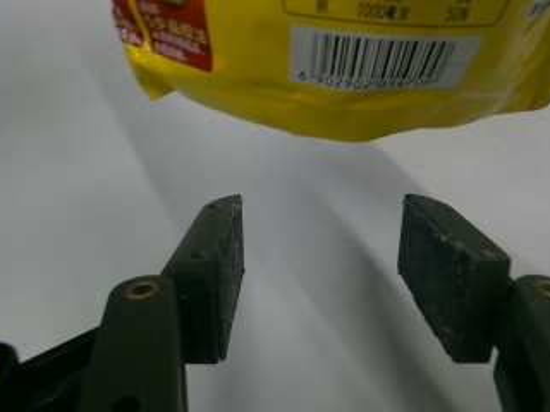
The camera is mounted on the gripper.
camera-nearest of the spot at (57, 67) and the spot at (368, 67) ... the spot at (368, 67)
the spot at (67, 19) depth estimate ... 10.1 in
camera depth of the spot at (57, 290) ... 6.2 in
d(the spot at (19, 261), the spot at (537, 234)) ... 8.2 in
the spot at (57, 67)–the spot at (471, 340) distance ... 10.3 in
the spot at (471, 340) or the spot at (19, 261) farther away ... the spot at (19, 261)
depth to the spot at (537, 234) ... 4.8 in
